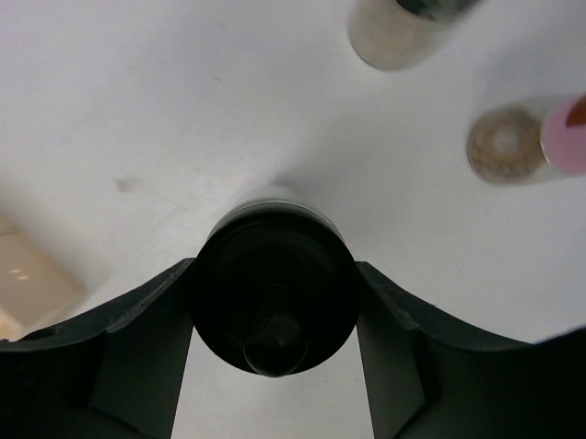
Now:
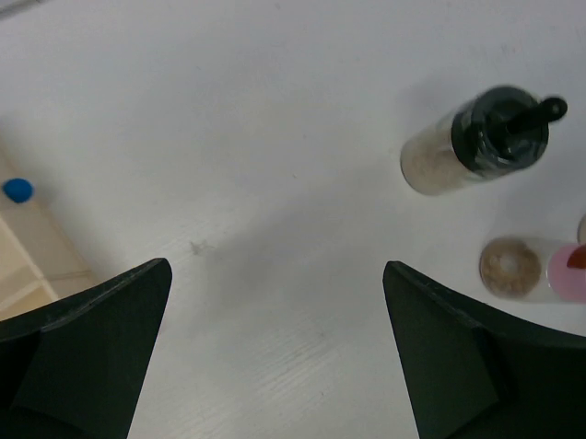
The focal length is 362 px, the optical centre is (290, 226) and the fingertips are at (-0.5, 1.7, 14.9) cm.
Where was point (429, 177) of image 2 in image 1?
[385, 43]
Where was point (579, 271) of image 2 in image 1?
[579, 129]
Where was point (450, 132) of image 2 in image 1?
out of view
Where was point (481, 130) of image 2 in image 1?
out of view
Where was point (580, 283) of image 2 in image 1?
[580, 144]
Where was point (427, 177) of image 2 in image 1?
[382, 44]
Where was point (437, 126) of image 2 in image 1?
out of view
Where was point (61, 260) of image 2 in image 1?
out of view
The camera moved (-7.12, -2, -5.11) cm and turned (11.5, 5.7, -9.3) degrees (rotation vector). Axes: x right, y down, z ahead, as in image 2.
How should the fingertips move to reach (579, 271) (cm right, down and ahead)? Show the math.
Same point in image 1: (579, 129)
Lens distortion: small
Without the rotation = (579, 129) rotated by (-11.5, -5.7, 9.3) degrees = (524, 248)
Parallax in x = 524 - 579 = -55 px
Pixels from centre = 524 - 290 = 234 px
Depth = (focal length · move right - pixels from centre · move ahead) / parallax = (362 · (-7.12) - 234 · (-5.11)) / (-55) = (-2577.44 - (-1195.74)) / (-55) = -1381.7 / (-55) = 25.1 cm
Right of the camera ≈ 20.4 cm
Down from the camera ≈ 3.2 cm
From the fingertips = (right, down, depth) - fingertips = (20.4, 3.2, 25.1) - (-0.5, 1.7, 14.9) = (20.9, 1.5, 10.2) cm
Is that point where the fingertips would close? no
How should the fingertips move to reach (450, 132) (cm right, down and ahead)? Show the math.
Same point in image 1: out of view, so can't triangulate
Depth ≈ 25.8 cm
Right of the camera = (x - centre x) · depth / focal length = (450 - 290) · 25.8 / 362 = 11.4 cm
Down from the camera = (y - centre y) · depth / focal length = (132 - 226) · 25.8 / 362 = -6.7 cm
From the fingertips = (right, down, depth) - fingertips = (11.4, -6.7, 25.8) - (-0.5, 1.7, 14.9) = (11.9, -8.4, 10.9) cm
Is that point where the fingertips would close? no
